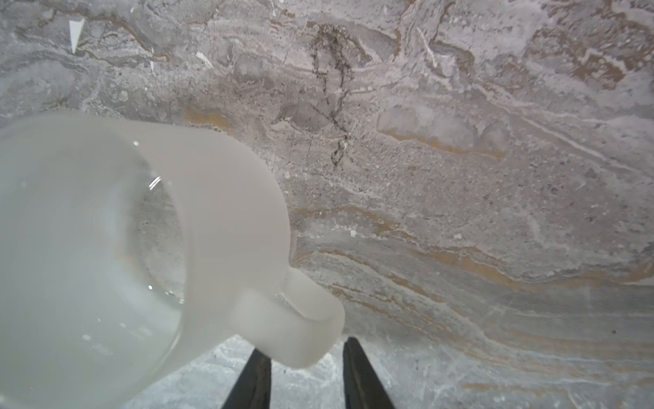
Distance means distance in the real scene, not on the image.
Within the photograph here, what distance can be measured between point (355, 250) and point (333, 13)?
12.6 cm

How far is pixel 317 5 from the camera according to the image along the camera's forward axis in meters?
0.151

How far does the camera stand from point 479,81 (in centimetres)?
15.1

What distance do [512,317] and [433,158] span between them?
8.9 centimetres

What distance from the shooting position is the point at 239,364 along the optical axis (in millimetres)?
150

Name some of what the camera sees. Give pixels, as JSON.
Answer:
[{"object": "frosted white mug", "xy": [65, 256]}]

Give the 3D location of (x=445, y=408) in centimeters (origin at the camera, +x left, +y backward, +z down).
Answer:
(-6.3, -15.1, 10.2)

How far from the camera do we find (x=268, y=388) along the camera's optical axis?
83 millimetres

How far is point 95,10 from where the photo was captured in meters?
0.151

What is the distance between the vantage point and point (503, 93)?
0.495ft

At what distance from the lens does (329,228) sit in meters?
0.151

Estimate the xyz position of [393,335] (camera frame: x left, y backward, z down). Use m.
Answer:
(-0.035, -0.151, 0.067)

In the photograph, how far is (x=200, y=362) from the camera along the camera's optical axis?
0.491ft

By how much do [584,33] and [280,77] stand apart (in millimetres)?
162

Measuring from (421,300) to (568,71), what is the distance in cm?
13.7
